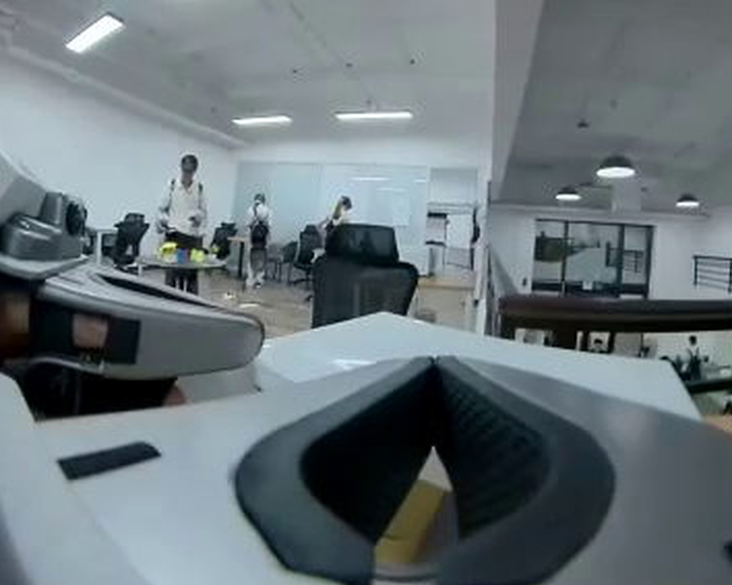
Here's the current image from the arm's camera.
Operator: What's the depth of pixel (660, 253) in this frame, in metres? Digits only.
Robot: 3.84
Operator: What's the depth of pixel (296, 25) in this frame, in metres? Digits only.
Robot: 2.90
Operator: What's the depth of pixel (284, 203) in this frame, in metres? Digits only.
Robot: 5.44
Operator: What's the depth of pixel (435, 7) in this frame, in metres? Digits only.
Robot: 2.30
